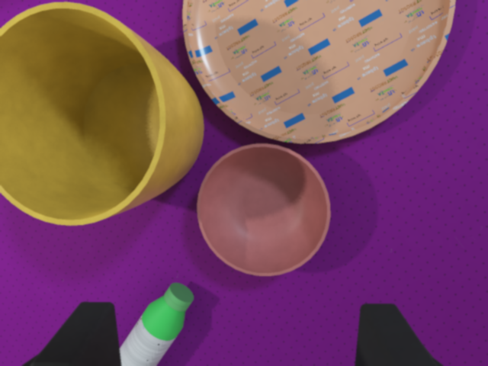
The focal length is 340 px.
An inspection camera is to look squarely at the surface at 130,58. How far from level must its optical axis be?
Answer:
approximately 9 deg
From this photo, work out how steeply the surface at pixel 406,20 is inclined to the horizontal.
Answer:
approximately 0 deg
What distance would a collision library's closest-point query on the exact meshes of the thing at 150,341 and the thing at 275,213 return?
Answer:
approximately 0.068m
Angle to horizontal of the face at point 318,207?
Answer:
approximately 59 deg
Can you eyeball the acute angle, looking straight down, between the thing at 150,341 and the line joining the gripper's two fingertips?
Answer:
approximately 56 deg
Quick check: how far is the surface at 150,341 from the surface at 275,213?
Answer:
approximately 0.191m
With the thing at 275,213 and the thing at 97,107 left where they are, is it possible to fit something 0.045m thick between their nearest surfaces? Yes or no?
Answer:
no
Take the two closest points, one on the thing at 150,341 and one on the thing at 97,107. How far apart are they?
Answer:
approximately 0.099m
